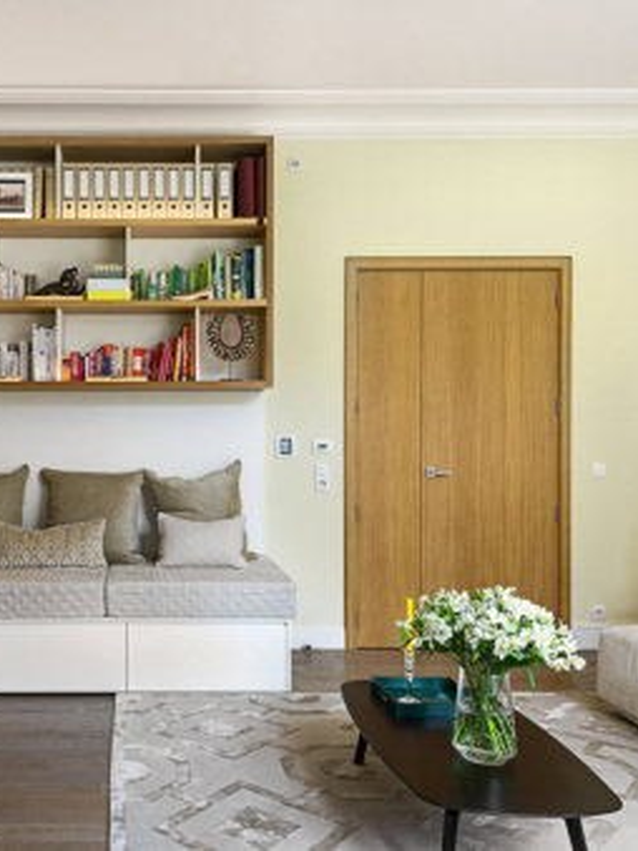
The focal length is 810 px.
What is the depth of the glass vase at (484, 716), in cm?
232.1
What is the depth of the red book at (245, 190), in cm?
431.2
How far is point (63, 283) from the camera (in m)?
4.348
